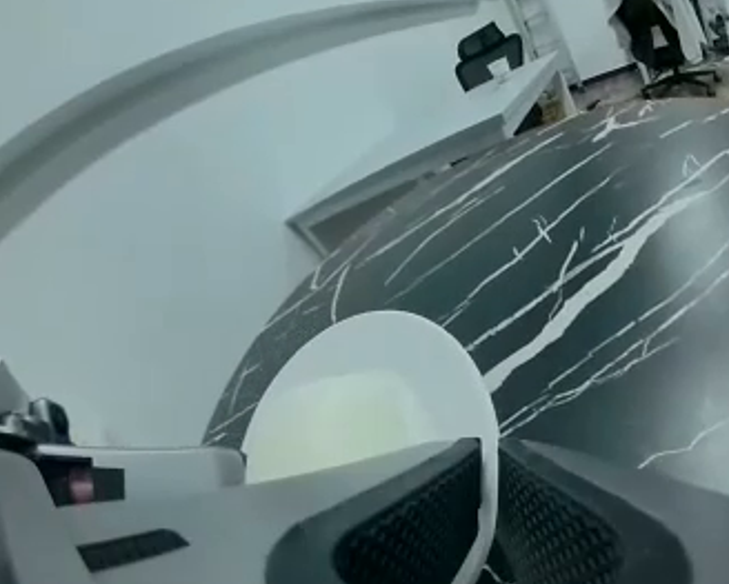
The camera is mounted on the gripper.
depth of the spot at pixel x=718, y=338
That's 10.1 cm.
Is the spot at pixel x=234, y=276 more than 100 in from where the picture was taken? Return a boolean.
False
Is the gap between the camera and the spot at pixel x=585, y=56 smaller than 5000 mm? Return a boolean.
True
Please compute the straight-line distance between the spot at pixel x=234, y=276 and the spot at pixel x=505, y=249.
roughly 113.6 cm
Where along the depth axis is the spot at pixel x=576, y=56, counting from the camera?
Somewhere near 276.5 cm.
